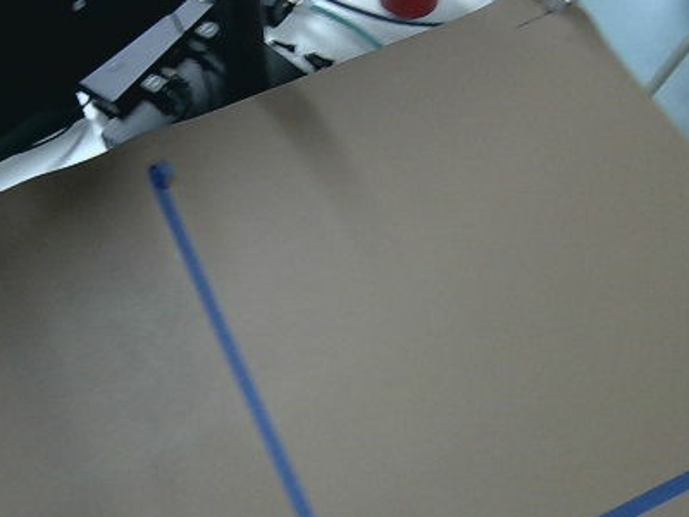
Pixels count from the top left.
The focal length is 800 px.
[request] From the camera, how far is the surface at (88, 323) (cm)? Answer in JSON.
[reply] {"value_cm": 56.4}
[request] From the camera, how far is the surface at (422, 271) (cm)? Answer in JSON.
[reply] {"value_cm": 59.3}
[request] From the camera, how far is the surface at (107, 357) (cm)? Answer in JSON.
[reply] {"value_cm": 55.4}
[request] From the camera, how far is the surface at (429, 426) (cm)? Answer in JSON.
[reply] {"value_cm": 54.6}
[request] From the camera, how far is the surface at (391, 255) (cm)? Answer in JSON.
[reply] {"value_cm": 59.7}
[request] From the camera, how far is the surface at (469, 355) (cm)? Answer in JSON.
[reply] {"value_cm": 56.8}
